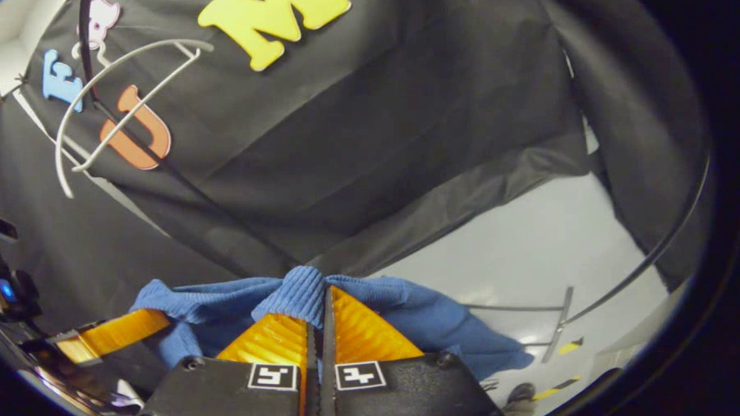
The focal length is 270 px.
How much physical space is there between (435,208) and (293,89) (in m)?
0.817

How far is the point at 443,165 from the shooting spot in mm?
1026

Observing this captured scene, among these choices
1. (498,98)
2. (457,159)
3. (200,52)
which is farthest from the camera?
(457,159)

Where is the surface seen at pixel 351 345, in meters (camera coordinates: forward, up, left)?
(0.089, -0.060, 0.004)

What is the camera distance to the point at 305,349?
8.5cm

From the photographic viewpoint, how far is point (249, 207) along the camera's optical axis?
86.9cm

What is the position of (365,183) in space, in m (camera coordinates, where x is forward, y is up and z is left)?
(0.962, 0.102, 0.014)

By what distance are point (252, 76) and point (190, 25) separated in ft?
0.891

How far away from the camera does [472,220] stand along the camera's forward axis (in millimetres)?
1133

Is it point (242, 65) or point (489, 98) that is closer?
point (242, 65)

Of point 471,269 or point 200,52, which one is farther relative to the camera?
point 471,269

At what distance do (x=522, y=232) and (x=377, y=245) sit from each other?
645mm

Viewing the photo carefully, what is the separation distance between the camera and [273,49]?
561 mm

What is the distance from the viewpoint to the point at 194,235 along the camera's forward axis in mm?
922

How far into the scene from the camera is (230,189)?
0.816 m

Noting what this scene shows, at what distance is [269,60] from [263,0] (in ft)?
0.704

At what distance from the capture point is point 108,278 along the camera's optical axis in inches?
20.07
